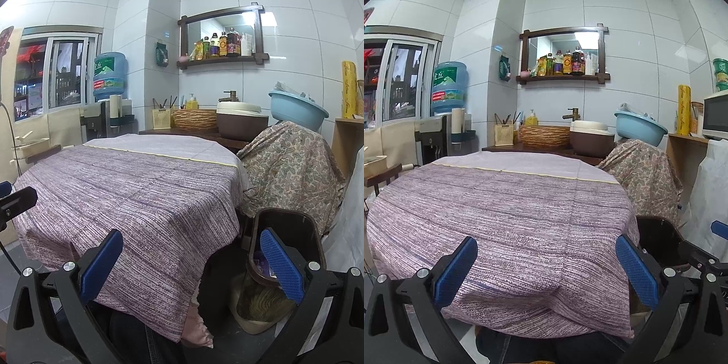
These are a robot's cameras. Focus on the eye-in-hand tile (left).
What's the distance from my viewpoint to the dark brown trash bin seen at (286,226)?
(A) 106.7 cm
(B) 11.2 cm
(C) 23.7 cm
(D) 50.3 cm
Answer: D
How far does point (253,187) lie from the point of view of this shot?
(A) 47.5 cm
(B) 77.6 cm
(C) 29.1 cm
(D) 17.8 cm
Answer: B
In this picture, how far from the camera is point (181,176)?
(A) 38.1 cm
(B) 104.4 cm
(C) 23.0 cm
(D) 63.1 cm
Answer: A
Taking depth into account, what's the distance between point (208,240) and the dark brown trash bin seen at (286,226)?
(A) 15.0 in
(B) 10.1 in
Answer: A
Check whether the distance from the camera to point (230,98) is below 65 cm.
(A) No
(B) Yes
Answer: A
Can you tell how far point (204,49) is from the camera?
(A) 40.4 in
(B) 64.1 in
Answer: A
